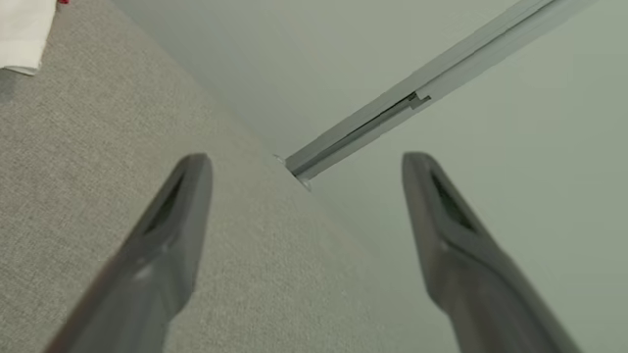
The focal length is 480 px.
camera distance pixel (610,277) minus pixel (584,44)	28.8 centimeters
lens-to-pixel (559,9) distance	69.1 centimeters
real distance pixel (247,207) to pixel (559,9)	58.7 centimeters
direct distance pixel (67,28)–pixel (389,97)	54.0 centimeters
